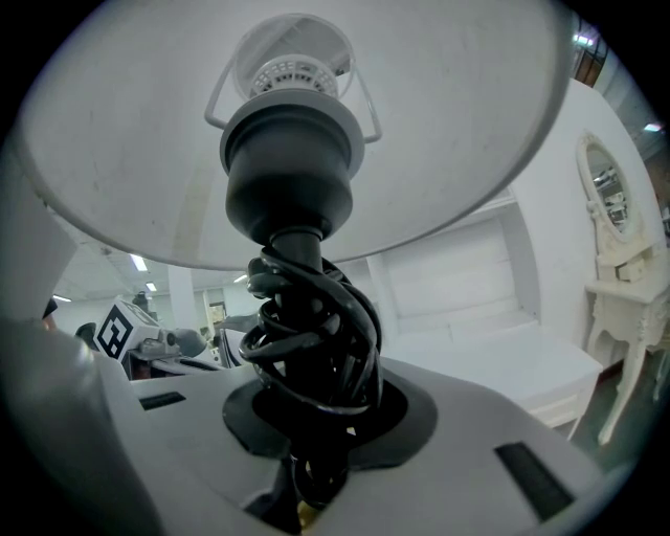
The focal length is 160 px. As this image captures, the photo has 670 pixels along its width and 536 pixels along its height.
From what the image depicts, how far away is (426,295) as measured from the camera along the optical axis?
798 mm

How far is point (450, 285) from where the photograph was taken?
72.6 cm

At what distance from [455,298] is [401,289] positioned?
11.99 inches

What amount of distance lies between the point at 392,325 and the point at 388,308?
9.0 centimetres

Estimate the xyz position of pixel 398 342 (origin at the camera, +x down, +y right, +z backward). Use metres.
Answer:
(0.385, 0.321, -0.742)

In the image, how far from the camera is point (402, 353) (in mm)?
618

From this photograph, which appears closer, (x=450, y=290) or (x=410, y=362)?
(x=410, y=362)

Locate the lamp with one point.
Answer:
(292, 156)

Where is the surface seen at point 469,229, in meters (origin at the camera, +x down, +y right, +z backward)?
(-0.200, 0.688, -0.661)

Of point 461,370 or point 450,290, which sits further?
point 450,290

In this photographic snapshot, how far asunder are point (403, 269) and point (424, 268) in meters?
0.12

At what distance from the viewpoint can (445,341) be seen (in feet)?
1.91

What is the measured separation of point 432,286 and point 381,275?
0.29 meters

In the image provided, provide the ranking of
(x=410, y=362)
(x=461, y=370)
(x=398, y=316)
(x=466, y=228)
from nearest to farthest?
(x=461, y=370) → (x=410, y=362) → (x=466, y=228) → (x=398, y=316)

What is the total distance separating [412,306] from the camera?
84.1 centimetres

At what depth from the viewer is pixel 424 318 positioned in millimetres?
803

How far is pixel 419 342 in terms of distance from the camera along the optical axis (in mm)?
667

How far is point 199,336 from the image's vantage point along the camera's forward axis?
585 mm
